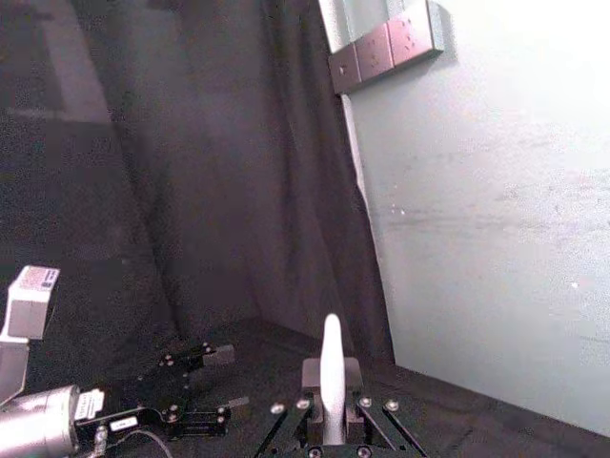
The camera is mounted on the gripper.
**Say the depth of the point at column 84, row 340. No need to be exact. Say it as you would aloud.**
Six hundred ninety-eight millimetres

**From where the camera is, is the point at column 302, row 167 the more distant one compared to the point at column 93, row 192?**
Yes

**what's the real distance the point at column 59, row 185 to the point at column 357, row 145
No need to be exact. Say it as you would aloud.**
Six hundred thirteen millimetres

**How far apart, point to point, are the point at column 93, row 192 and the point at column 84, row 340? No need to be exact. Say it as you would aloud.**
Two hundred seventy-seven millimetres

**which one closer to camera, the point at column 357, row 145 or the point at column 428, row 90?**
The point at column 428, row 90

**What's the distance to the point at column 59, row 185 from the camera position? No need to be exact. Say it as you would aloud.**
Six hundred sixty-two millimetres

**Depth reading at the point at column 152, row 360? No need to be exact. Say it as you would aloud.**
Seven hundred thirty-three millimetres

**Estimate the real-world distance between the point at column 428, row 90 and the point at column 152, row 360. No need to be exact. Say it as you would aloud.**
Seven hundred forty-seven millimetres

